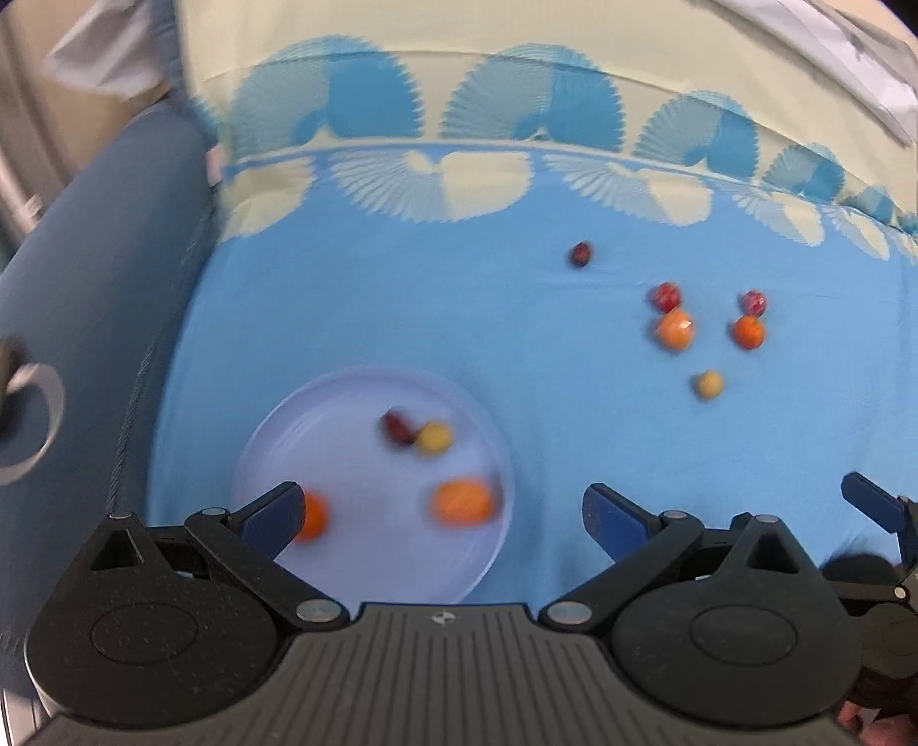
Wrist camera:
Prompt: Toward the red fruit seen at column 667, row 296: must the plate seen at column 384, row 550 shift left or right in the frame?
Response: Right.

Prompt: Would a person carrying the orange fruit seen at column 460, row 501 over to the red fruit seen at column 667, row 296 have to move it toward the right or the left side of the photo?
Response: Right.

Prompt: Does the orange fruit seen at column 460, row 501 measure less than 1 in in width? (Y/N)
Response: N.

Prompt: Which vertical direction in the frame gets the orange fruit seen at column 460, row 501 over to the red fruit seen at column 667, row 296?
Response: Up.

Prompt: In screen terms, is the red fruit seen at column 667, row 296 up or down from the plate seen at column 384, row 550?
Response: Up.

